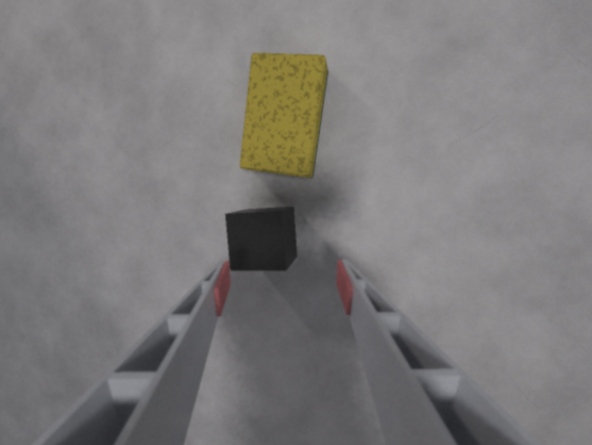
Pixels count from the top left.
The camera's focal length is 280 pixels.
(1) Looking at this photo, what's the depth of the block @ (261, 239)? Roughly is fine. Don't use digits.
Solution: twenty-two centimetres
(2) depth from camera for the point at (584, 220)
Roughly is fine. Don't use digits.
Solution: twenty-two centimetres
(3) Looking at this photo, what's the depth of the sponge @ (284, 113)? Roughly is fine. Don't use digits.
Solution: twenty-three centimetres
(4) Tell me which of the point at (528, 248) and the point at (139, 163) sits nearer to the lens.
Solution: the point at (528, 248)
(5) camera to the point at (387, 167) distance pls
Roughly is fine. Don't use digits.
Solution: twenty-five centimetres
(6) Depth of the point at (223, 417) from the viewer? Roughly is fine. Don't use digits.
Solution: thirty-one centimetres
